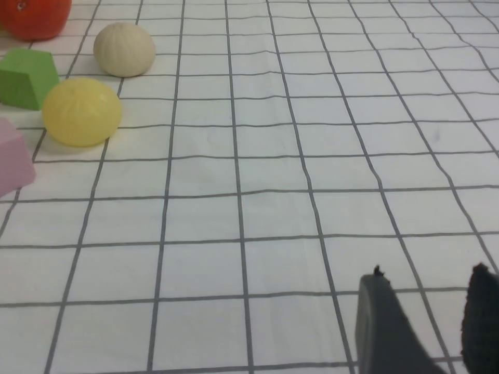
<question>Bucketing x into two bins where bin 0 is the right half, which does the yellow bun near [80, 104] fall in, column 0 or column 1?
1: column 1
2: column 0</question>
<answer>1</answer>
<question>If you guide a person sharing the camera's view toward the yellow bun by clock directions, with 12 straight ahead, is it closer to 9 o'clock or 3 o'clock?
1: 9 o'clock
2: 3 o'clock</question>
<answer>1</answer>
